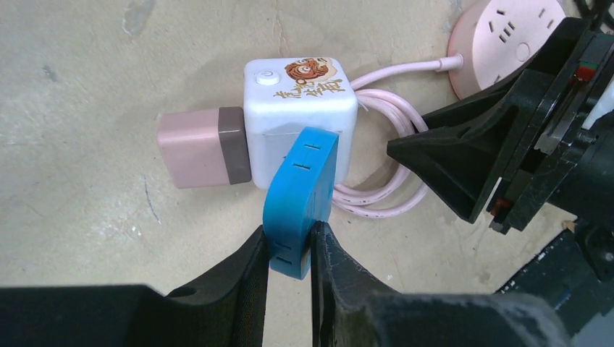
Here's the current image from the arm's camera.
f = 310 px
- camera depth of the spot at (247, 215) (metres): 0.23
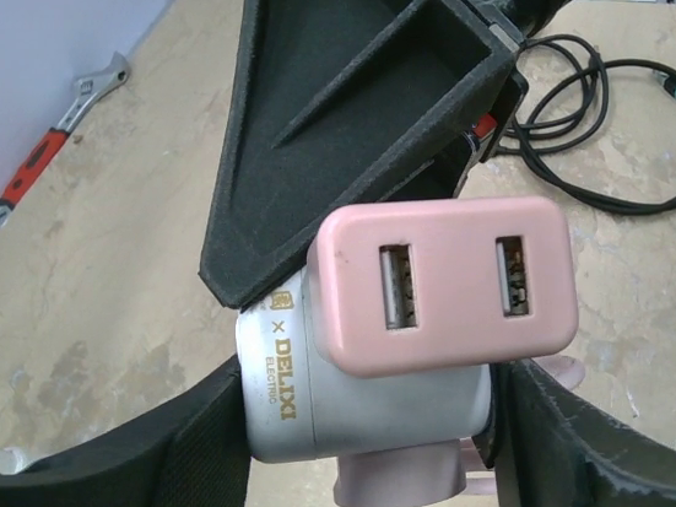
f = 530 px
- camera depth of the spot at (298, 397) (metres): 0.11
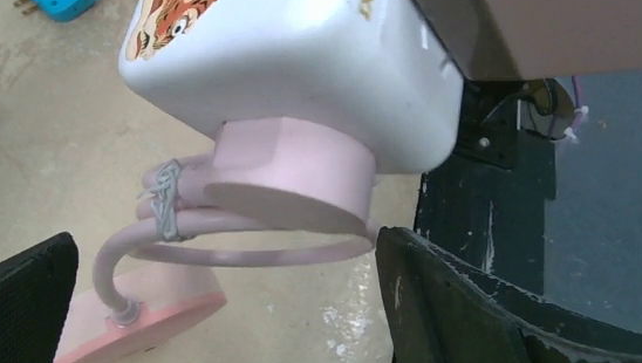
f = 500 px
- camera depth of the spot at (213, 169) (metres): 0.11
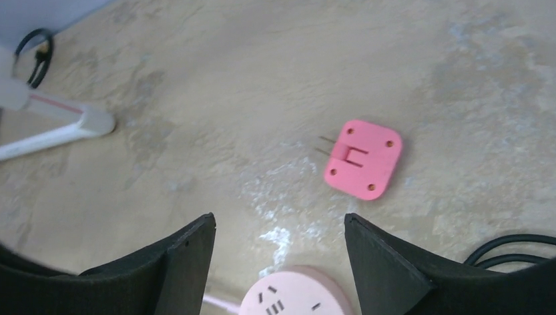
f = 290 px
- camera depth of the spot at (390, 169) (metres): 0.24
